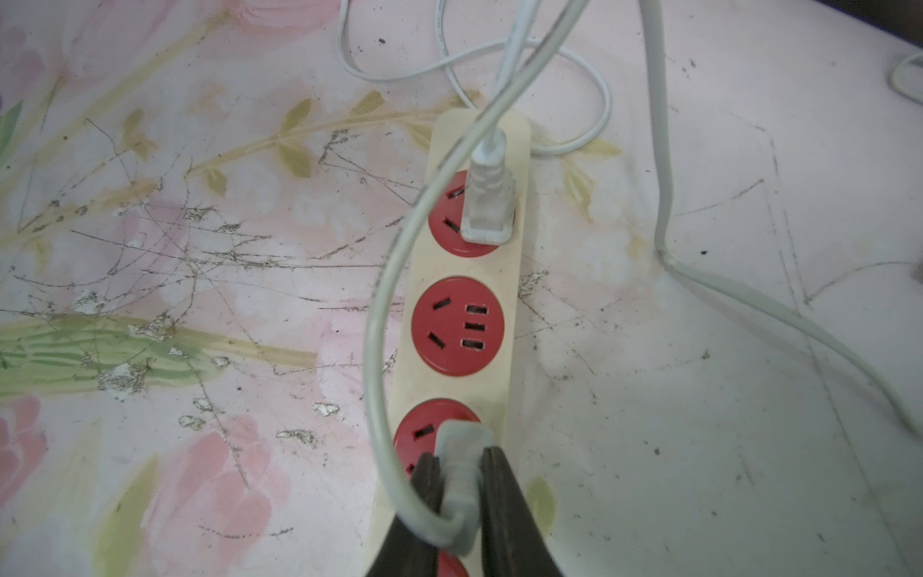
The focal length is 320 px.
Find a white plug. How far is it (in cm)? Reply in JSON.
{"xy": [488, 185], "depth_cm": 10.0}
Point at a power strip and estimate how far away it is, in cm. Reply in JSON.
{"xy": [482, 389], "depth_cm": 12.4}
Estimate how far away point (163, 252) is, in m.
0.187
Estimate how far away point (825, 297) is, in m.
0.143
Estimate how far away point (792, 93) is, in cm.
16.4
